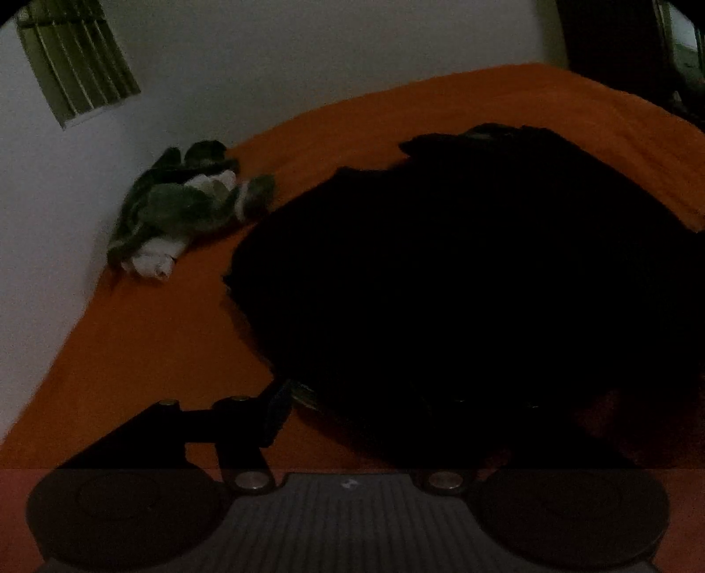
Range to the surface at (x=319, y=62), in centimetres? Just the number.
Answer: 98.8
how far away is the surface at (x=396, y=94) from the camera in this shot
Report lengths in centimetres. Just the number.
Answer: 81.6
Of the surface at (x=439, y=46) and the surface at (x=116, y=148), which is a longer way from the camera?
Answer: surface at (x=439, y=46)
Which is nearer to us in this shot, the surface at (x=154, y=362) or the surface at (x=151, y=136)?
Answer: surface at (x=154, y=362)
